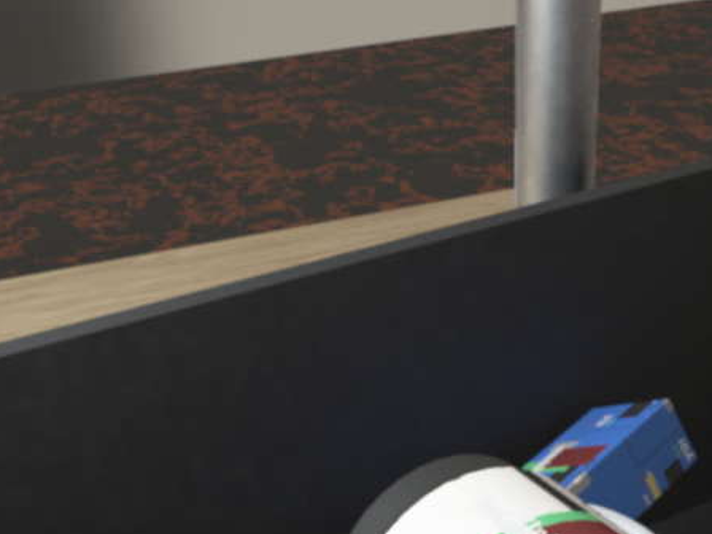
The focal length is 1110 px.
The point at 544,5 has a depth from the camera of 55.9cm.
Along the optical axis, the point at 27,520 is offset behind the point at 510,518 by 14.0cm.
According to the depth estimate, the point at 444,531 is 31.3cm from the camera.
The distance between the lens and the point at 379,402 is 51.7cm.
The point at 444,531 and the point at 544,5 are 32.6cm apart.
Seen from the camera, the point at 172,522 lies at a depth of 48.5cm.
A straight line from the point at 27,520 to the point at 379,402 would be 16.5cm long.
